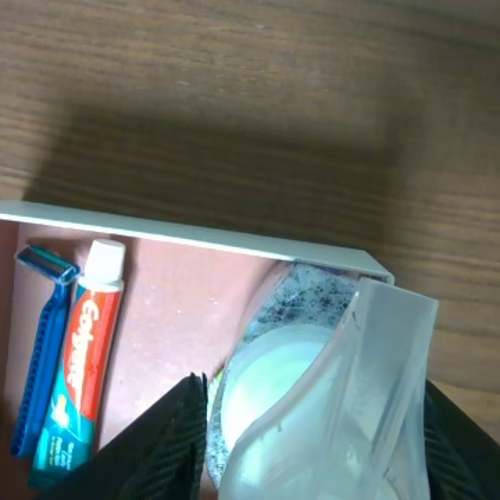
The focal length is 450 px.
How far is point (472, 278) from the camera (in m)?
0.24
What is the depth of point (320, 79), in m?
0.23
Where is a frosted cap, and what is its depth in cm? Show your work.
Position in the image: (103, 270)
Edge pixels: (88, 258), (122, 265)
Size in the image = sqrt((122 - 88)**2 + (265 - 258)**2) = 35 px
Real size ~ 1.8 cm
Depth = focal length * real size / size in the image = 450 * 1.8 / 35 = 23.1 cm
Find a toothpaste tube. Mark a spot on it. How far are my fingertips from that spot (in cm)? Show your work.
Where the fingertips would meet: pixel (303, 413), depth ~ 9.5 cm
Toothpaste tube: pixel (63, 453), depth ~ 23.8 cm
Ahead = object depth - fingertip depth = 23.8 - 9.5 = 14.3 cm
Right of the fingertips ~ -12.8 cm
Down from the fingertips ~ 7.5 cm
Distance = sqrt(ahead**2 + right**2 + down**2) = sqrt(14.3**2 + (-12.8)**2 + 7.5**2) = 20.6 cm
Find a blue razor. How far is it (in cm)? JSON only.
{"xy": [35, 256], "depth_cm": 23.2}
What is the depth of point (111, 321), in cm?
23.2
